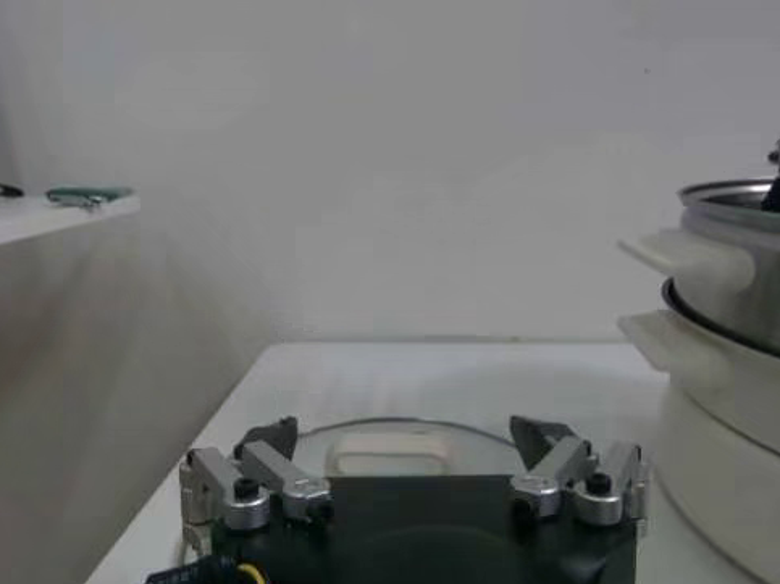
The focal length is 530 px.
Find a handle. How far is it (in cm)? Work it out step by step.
Position in the image: (687, 257)
Opposite edges: (628, 240), (753, 278)
Span in pixels = sqrt((753 - 628)^2 + (278 - 240)^2) = 131 px
Real span: about 7.5 cm
Depth = focal length * real span / span in pixels = 530 * 7.5 / 131 = 30.3 cm
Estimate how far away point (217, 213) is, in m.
0.685
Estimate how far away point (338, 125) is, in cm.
63.9
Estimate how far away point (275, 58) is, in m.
0.626
